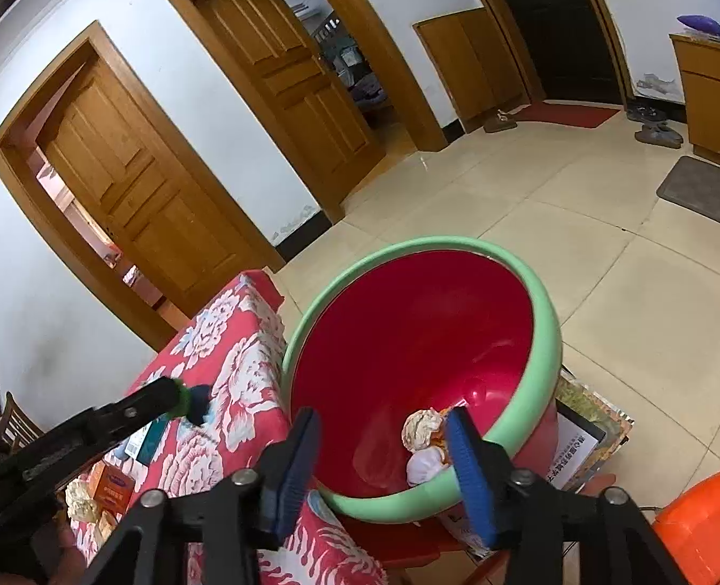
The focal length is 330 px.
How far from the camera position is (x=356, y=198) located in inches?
83.05

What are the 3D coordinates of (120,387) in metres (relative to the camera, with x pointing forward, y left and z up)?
(1.675, 1.603, -0.561)

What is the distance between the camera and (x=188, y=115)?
1368 millimetres

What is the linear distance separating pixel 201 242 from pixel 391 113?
2.429 metres

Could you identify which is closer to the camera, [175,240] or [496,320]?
[496,320]

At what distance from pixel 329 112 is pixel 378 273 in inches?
86.23

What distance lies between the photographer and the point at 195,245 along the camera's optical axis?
192.5 centimetres

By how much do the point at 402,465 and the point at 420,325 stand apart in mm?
181

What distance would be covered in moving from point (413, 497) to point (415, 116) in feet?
7.439

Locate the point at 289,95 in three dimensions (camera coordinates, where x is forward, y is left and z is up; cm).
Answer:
(183.2, 47.1, 129.7)

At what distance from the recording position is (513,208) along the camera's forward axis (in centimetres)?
118.1

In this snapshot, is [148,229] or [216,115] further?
[148,229]

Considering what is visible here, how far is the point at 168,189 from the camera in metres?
1.684

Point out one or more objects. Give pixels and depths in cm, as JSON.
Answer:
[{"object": "red floral tablecloth", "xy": [241, 366], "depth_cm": 29.2}, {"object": "crumpled beige wad", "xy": [422, 426], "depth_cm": 37.1}, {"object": "white wad", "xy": [423, 467], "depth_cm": 34.1}]

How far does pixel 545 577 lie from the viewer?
0.036 metres

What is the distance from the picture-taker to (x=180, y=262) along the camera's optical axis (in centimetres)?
196.9

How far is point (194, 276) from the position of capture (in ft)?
6.697

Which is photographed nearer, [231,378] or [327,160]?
[231,378]
